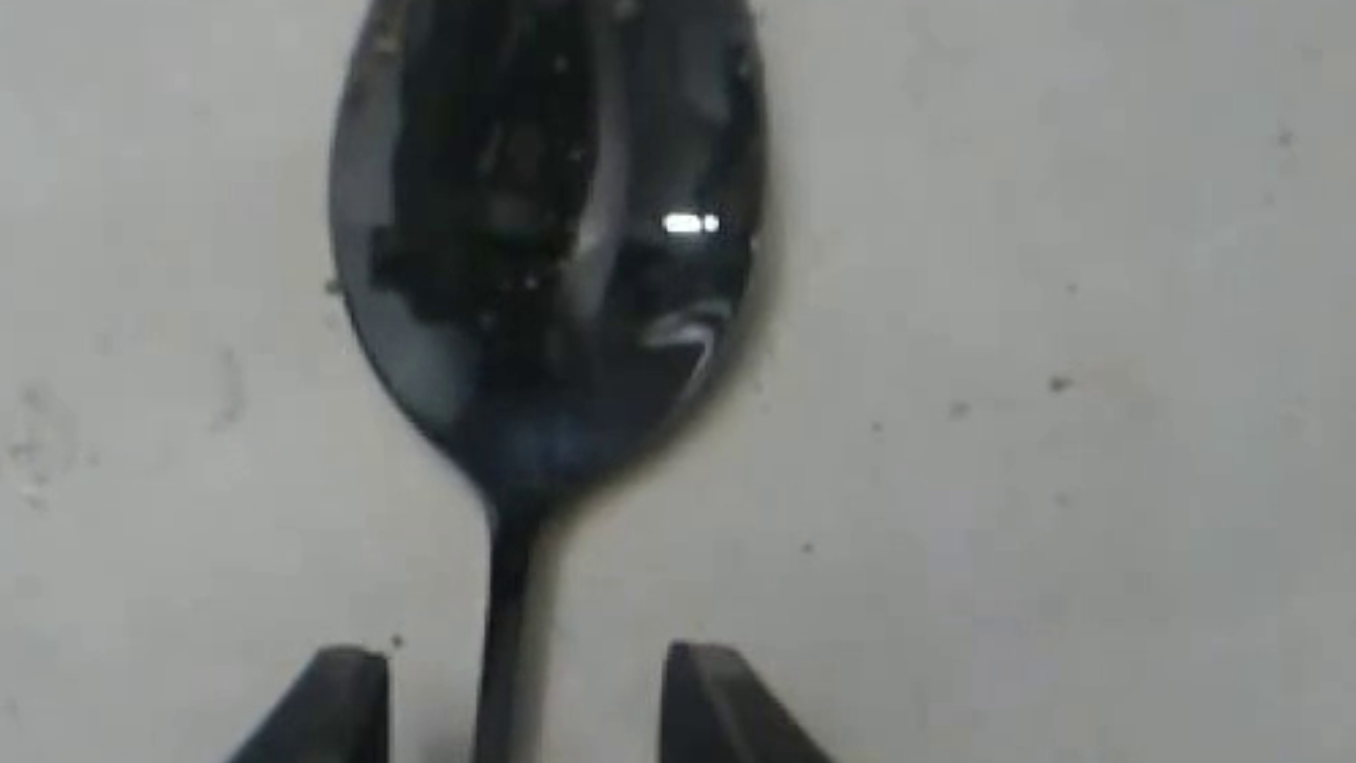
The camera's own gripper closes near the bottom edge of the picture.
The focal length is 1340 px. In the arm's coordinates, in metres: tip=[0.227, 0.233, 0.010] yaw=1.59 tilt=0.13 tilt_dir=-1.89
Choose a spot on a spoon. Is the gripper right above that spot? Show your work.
Spoon: at (551, 143)
Spot straight below the gripper: (550, 629)
Offset right in the image ≈ 0.000 m
Offset up in the image ≈ 0.051 m
Image right, in the arm's axes = (cos(yaw), sin(yaw)) = (cos(1.59), sin(1.59)) = (-0.019, 1.000)
Image up, in the arm's axes = (-sin(yaw), cos(yaw)) = (-1.000, -0.019)
Move = offset right · image right + offset up · image up = 0.000 · (-0.019, 1.000) + 0.051 · (-1.000, -0.019) = (-0.051, -0.001) m
New position = tip + move = (0.227, 0.233) + (-0.051, -0.001) = (0.176, 0.232) m
Distance to move = √((-0.051)² + (-0.001)²) = 0.051 m
Lined up (within 0.02 m)? 0.051 ≥ 0.02, so no
